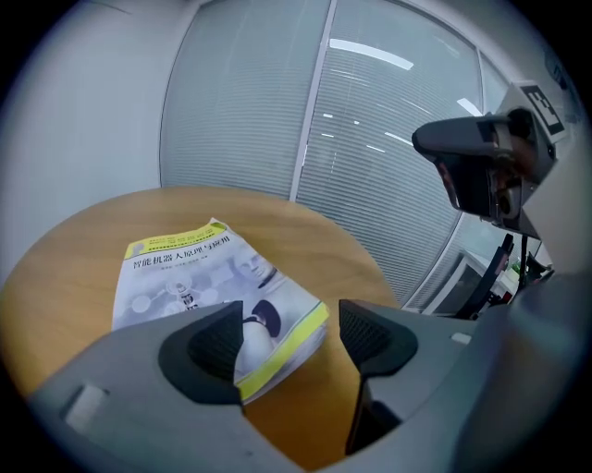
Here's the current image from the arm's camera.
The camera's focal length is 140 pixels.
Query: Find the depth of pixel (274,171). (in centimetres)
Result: Looks like 70.6 centimetres.
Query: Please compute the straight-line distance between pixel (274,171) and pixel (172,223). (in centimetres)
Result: roughly 56.3 centimetres
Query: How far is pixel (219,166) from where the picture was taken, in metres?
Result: Pixel (219,166) sits about 0.728 metres away.
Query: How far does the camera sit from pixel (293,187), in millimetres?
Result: It's about 710 millimetres away.
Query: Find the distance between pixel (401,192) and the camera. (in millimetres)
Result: Estimated at 636 millimetres.
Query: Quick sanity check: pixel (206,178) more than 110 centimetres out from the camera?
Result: No.
